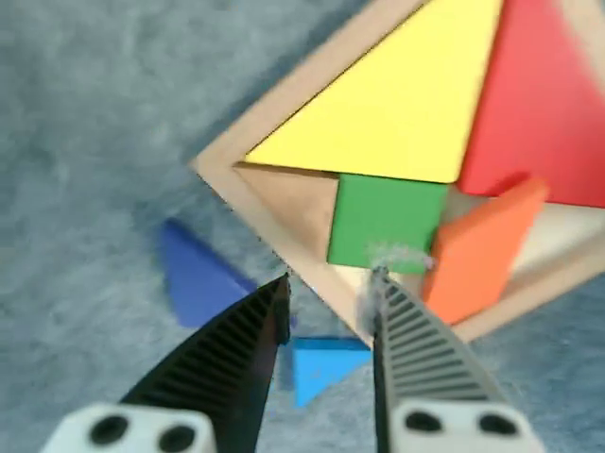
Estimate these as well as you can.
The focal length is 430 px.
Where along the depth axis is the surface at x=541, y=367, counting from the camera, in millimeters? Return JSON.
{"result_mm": 186}

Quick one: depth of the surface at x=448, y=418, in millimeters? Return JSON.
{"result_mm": 72}

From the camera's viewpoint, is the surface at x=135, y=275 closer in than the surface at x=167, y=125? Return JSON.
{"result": false}

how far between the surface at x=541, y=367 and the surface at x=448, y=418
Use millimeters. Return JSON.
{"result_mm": 142}

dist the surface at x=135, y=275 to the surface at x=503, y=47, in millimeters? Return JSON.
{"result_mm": 151}

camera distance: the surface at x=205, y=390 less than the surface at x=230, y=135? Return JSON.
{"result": true}

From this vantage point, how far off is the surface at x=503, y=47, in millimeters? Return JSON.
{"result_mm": 120}

